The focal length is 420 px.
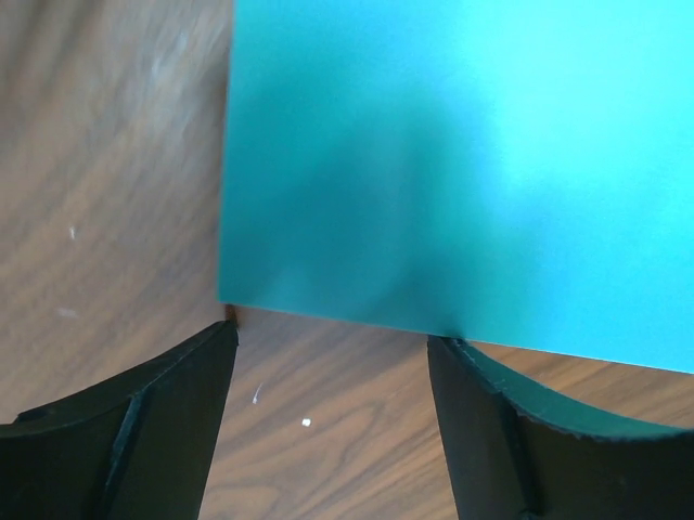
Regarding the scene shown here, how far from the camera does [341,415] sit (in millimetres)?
183

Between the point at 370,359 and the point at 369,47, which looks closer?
the point at 369,47

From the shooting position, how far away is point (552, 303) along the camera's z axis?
14.1 cm

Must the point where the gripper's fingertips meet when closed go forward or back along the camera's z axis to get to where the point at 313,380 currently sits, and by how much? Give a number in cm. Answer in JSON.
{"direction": "forward", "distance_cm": 2.1}

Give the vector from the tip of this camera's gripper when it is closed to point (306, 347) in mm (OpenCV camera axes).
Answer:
(-10, 7, 11)

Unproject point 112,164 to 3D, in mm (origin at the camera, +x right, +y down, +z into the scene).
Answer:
(-68, -28, 118)

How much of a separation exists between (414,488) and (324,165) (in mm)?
180

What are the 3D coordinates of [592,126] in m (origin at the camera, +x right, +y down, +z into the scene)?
(0.064, -0.037, 0.112)

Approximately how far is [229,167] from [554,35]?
90 millimetres

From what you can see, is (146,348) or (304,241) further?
(146,348)

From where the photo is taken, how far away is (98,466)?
0.068m

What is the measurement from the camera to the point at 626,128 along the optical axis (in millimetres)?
112

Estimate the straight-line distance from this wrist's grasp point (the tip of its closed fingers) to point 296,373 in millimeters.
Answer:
30

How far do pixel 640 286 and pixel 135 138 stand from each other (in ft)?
0.530

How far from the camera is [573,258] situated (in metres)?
0.133

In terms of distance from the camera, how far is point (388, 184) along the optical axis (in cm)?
12.1

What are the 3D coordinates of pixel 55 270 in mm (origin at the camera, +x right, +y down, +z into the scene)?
(-99, 2, 138)

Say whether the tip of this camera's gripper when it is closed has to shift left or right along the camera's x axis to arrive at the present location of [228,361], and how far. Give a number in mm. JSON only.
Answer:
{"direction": "left", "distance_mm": 34}

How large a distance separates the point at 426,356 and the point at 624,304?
71mm

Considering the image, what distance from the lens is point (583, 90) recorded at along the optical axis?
107mm

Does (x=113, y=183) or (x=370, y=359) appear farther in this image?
(x=370, y=359)

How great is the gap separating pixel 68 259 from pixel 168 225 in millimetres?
38

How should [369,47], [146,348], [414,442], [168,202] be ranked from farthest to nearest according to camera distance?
[414,442] → [146,348] → [168,202] → [369,47]

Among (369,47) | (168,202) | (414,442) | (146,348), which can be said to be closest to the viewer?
(369,47)

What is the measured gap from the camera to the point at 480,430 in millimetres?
92

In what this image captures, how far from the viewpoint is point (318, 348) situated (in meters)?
0.160

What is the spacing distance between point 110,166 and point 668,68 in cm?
14.9
